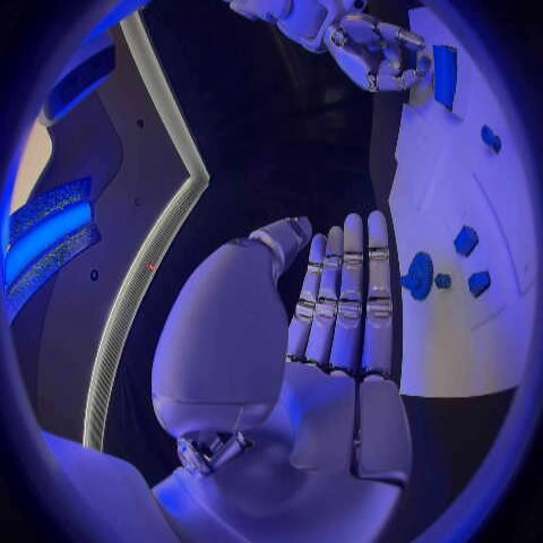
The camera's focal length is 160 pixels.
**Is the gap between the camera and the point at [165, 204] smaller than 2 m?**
yep

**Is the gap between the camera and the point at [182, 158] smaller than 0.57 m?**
nope

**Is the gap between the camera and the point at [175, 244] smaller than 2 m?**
yep

